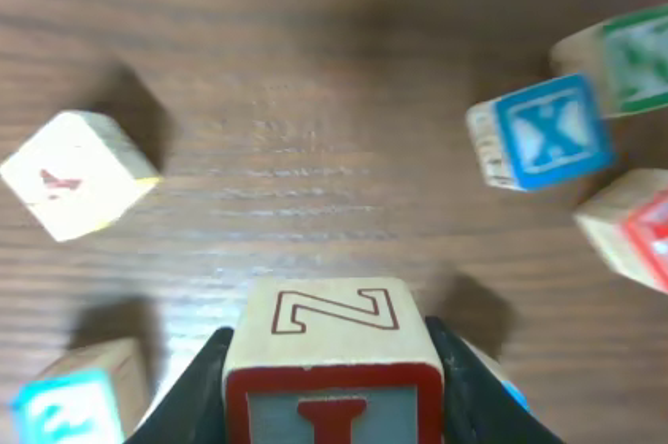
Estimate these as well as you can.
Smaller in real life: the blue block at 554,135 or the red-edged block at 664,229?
the blue block
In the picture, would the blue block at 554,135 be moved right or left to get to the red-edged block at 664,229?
right
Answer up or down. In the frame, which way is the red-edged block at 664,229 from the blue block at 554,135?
down
